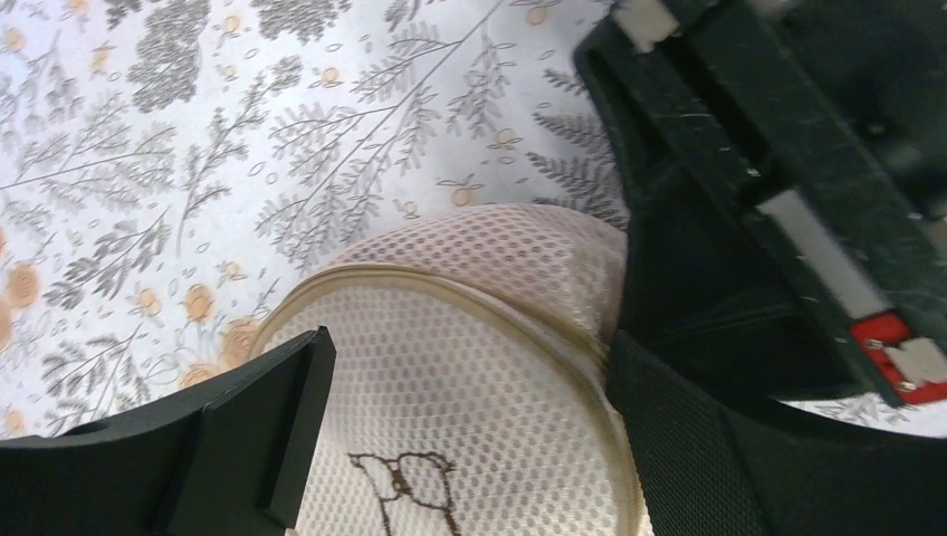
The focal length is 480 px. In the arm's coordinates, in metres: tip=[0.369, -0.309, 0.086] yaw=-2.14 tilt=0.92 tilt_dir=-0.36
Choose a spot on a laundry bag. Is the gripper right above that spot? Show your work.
Laundry bag: pixel (471, 447)
Where the gripper would land: (468, 333)
Offset right in the picture ≈ 0.000 m
Offset up in the picture ≈ -0.036 m
Picture right, in the arm's axes = (cos(yaw), sin(yaw)) = (cos(-2.14), sin(-2.14)) = (-0.539, -0.842)
Picture up, in the arm's axes = (-sin(yaw), cos(yaw)) = (0.842, -0.539)
Move = offset right * picture right + offset up * picture up = 0.000 * (-0.539, -0.842) + (-0.036) * (0.842, -0.539) = (-0.030, 0.019) m
New position = tip + move = (0.369, -0.309) + (-0.030, 0.019) = (0.339, -0.290) m
Distance to move = sqrt((-0.030)^2 + 0.019^2) = 0.036 m
Lined up (within 0.02 m)? 0.036 >= 0.02, so no
